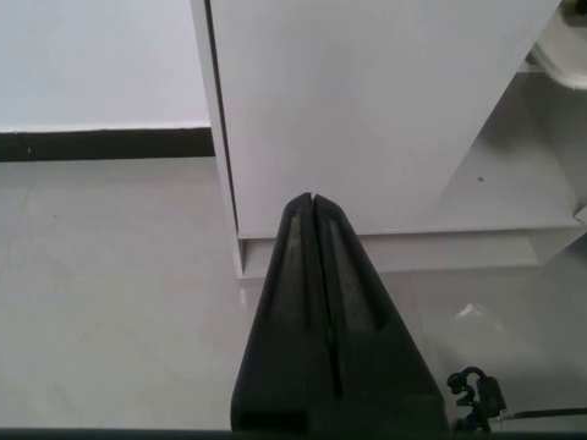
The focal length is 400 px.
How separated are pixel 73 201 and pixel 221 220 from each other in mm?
278

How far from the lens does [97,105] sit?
690 millimetres

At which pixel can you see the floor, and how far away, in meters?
[72, 293], 0.634 meters

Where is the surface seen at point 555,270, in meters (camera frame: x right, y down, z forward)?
(0.461, 0.090, 0.716)

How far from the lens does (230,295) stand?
0.65 metres

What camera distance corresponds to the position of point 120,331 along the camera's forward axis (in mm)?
608

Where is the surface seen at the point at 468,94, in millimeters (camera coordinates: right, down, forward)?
(158, -113, 368)

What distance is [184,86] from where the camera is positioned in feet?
2.21

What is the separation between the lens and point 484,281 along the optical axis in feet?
2.28

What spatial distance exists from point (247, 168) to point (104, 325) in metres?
0.38

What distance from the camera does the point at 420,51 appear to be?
0.33 metres

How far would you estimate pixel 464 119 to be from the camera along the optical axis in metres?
0.39

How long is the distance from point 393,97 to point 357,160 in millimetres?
85

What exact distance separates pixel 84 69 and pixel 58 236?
288 mm

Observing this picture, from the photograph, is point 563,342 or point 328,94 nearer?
point 328,94

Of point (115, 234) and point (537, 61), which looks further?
point (115, 234)

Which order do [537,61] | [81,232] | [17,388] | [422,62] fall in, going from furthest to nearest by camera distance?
[81,232] → [17,388] → [537,61] → [422,62]

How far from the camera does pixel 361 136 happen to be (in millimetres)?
401
